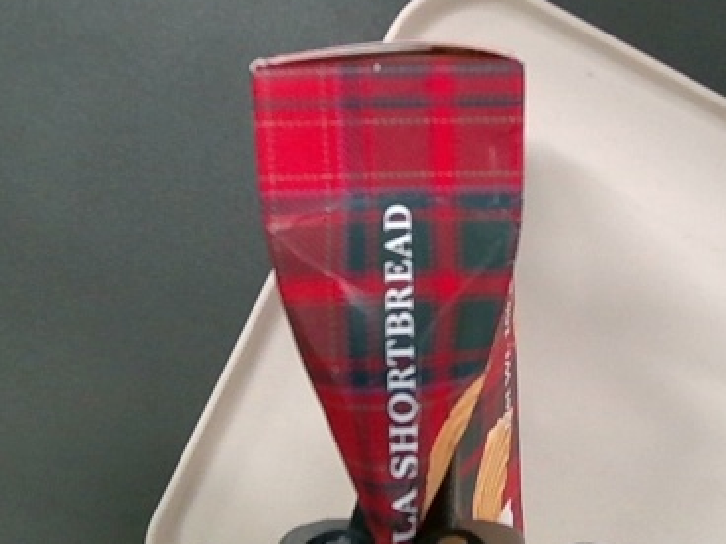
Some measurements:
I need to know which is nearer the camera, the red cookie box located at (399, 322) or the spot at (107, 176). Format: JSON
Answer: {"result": "red cookie box located at (399, 322)"}
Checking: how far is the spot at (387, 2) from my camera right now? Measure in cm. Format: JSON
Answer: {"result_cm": 26.4}
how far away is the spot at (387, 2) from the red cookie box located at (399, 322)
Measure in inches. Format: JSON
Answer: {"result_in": 7.0}
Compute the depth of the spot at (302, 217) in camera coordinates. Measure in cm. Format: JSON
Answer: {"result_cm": 11.8}
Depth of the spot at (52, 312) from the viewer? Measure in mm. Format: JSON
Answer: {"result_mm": 299}
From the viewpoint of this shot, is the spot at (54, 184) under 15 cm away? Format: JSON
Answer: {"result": false}
